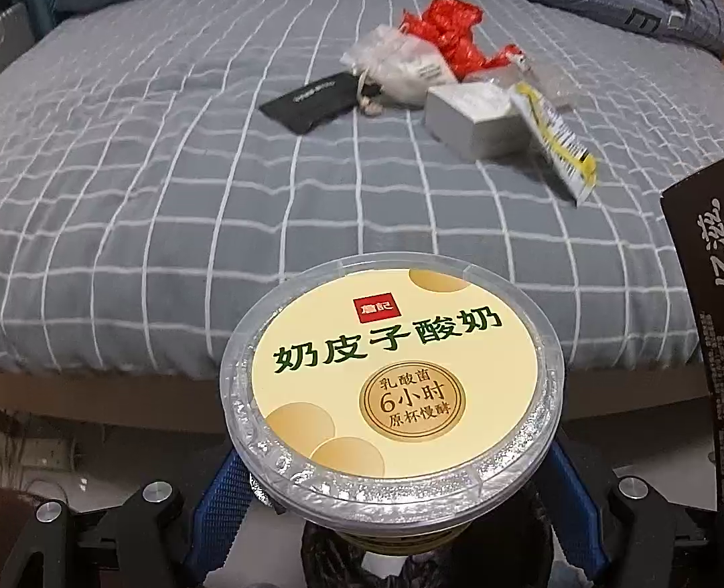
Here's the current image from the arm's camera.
**For the log: distance between the yellow yogurt cup @ (391, 384) and the yellow-white packet @ (558, 144) in centimeters?**
distance from the yellow yogurt cup @ (391, 384) to the yellow-white packet @ (558, 144) is roughly 29.9 cm

**Give me the direct distance from the spot at pixel (685, 59) to the red wrapper @ (451, 30). Answer in centimeters.**
The real-world distance between the spot at pixel (685, 59) and the red wrapper @ (451, 30) is approximately 94.4 cm.

**Tell me how much more distant the spot at pixel (518, 230) is than the yellow yogurt cup @ (391, 384). Answer in centimeters.**
The difference in camera distance, the spot at pixel (518, 230) minus the yellow yogurt cup @ (391, 384), is 17.4 cm.

**Which is nearer to the camera, would you say: the white box @ (478, 120) or the black tag @ (311, 104)?**
Of the white box @ (478, 120) and the black tag @ (311, 104), the one in front from the camera's view is the white box.

